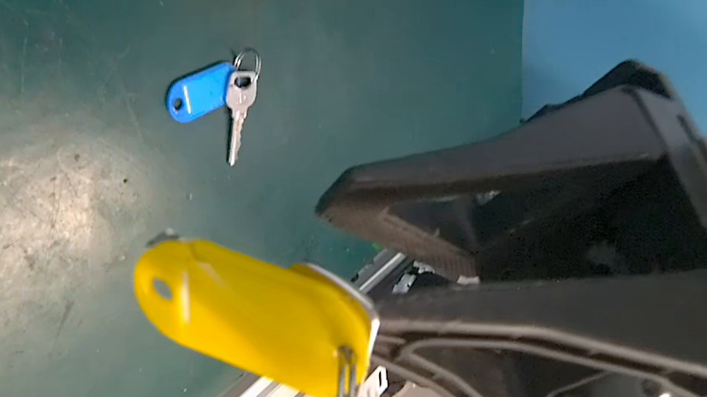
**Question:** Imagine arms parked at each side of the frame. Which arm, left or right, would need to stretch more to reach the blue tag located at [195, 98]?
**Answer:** right

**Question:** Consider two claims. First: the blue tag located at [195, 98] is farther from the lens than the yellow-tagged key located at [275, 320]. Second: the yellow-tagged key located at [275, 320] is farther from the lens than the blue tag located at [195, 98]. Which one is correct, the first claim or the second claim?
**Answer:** the first claim

